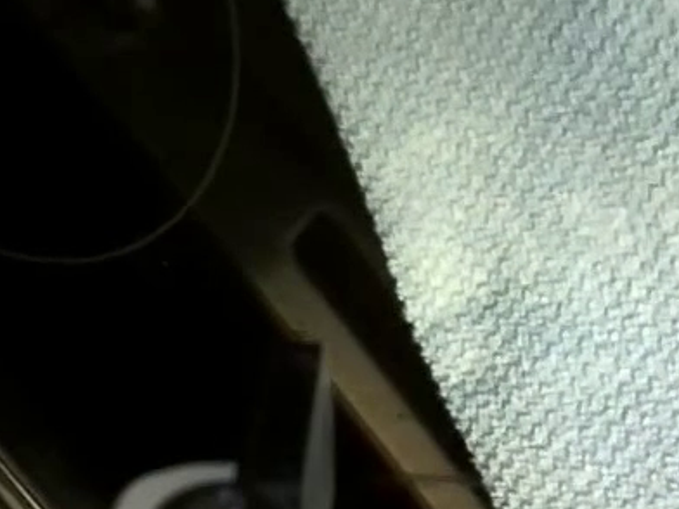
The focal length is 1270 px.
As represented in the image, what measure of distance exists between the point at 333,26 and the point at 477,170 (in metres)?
0.046

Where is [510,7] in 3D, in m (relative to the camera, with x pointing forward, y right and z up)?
(0.270, 0.037, 0.053)

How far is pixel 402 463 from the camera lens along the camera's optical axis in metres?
0.537

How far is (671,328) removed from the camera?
0.913 ft

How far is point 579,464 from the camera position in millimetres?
290

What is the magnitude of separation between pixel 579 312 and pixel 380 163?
2.29 inches

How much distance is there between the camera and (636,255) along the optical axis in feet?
0.914

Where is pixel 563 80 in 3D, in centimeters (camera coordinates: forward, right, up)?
(27.2, 4.9, 3.8)

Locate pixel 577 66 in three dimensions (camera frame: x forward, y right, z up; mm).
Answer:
(268, 51, 40)

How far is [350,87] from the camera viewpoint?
294mm

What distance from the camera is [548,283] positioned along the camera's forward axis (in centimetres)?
28.9

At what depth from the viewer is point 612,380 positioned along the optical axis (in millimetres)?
285

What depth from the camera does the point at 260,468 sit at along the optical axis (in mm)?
129

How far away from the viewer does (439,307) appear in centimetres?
30.2
